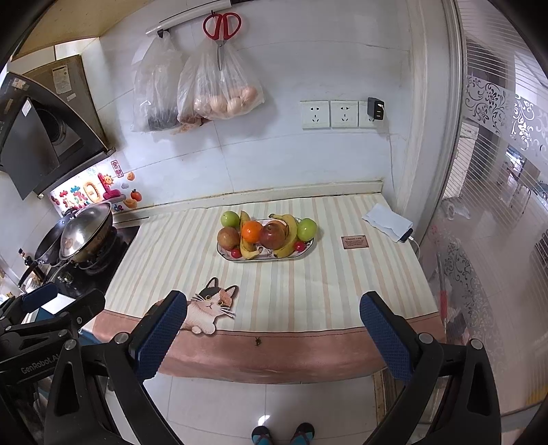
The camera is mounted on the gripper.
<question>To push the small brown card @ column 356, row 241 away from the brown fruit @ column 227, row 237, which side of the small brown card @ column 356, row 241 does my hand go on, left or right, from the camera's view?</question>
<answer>Left.</answer>
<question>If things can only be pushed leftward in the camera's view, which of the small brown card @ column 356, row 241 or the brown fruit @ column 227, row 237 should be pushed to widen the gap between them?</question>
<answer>The brown fruit.</answer>
